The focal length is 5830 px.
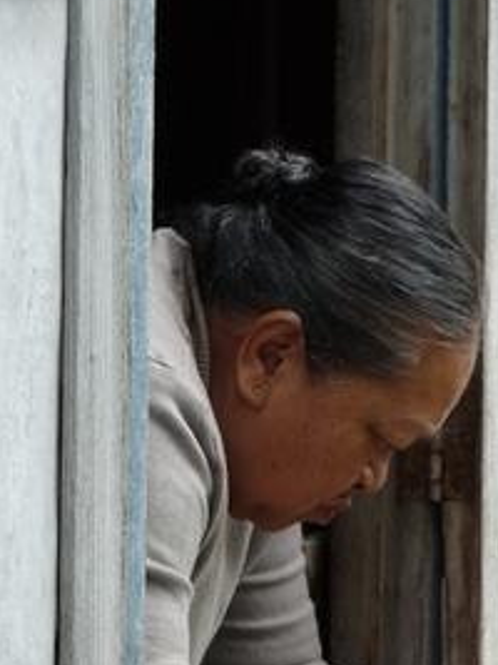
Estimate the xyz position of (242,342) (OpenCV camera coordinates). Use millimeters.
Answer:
(-8, 12, 7067)

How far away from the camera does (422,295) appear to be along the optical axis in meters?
6.92

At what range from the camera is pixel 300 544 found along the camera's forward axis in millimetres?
7648

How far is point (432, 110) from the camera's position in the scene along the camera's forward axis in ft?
25.2

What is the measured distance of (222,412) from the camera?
7.14 metres

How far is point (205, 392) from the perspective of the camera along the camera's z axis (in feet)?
23.2

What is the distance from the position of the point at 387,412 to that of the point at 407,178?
480 mm

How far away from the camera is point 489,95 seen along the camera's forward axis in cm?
757

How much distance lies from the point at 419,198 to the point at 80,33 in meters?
0.62

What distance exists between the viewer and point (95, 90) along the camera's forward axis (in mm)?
6648

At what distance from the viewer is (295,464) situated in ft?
23.2

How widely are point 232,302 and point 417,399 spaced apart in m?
0.27

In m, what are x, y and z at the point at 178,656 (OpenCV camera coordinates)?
(-0.08, 0.38, 6.92)

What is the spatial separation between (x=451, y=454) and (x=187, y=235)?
0.63 m

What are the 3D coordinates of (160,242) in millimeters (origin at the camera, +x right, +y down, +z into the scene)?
(-109, -111, 7218)

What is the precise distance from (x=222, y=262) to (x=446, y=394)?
1.07 ft

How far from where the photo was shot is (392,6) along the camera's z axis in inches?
305

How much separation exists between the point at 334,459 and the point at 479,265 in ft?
1.58
